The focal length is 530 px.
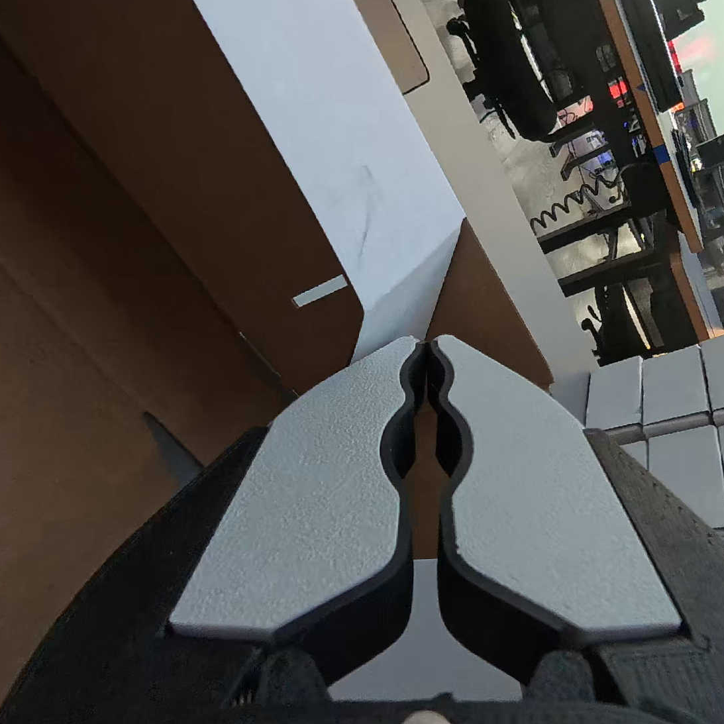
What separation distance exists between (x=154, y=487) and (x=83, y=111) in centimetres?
11.5

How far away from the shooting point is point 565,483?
3.16 inches

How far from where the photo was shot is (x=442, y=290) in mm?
149

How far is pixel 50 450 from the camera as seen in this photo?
149mm

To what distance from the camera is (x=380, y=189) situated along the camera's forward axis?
0.125 meters

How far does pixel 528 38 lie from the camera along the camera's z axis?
6.395ft

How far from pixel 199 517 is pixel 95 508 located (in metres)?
0.088

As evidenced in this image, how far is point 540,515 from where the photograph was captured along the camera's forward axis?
0.247 ft

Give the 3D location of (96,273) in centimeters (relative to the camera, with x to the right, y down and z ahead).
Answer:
(-7.8, -2.6, 17.4)

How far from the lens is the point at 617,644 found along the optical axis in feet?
0.192

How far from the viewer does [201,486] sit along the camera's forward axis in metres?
0.087

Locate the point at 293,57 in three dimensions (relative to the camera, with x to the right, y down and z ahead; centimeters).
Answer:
(-1.3, -6.2, 11.4)

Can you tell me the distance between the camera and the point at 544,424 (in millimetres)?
93

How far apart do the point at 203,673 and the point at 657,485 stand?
68 mm

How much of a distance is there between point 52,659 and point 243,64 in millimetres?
99

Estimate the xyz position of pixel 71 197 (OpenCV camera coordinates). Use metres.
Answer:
(-0.086, -0.049, 0.175)

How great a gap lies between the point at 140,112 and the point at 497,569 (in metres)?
0.155
